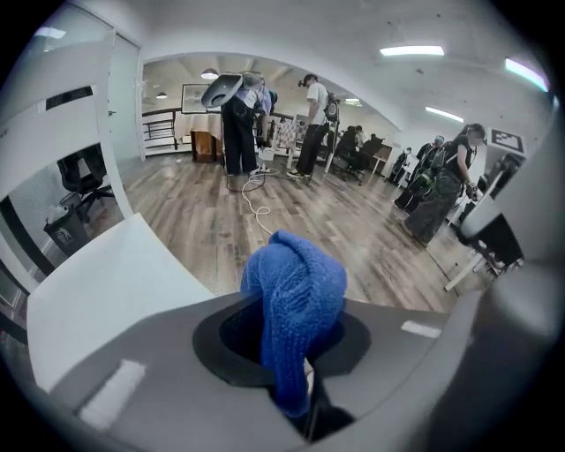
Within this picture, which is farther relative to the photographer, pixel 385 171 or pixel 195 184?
pixel 385 171

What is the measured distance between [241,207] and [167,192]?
0.817m

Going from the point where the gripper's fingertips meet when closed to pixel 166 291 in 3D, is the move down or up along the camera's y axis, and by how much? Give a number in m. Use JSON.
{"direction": "down", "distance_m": 0.043}

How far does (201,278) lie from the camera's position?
0.568 m

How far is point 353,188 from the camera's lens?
2.156m

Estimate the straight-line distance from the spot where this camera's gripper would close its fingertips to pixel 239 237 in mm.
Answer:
761

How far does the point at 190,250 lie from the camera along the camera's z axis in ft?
2.212

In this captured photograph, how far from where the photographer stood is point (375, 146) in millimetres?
2122

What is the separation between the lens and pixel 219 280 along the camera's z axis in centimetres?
58.3

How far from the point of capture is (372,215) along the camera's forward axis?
144.5 centimetres

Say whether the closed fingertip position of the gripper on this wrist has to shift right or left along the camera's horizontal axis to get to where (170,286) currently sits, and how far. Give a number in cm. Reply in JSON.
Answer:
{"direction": "left", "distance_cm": 16.0}

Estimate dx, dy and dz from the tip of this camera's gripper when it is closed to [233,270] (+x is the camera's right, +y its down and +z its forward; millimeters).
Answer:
(-238, 192, 530)

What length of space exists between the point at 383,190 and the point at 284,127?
8.899ft

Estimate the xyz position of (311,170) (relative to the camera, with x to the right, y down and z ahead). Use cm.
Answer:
(48.9, -77.9, 188.1)

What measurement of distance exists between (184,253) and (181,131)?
1844mm

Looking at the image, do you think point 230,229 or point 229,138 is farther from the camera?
point 229,138

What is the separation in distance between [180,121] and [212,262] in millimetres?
2044

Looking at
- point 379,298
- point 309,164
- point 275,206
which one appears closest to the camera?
point 379,298

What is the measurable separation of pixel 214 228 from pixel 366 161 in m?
3.131

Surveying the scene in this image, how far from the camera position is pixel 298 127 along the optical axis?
5.978ft

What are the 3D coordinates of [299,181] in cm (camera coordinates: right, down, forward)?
(30.3, -59.2, 183.4)

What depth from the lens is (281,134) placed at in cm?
222.5

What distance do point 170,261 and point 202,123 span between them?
2005mm

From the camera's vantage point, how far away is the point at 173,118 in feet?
6.107

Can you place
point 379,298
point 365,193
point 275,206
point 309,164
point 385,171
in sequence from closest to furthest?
point 379,298 < point 275,206 < point 309,164 < point 365,193 < point 385,171

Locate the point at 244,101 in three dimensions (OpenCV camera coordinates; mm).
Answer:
(-348, -1272, 1075)

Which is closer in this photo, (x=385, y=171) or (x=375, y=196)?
(x=375, y=196)
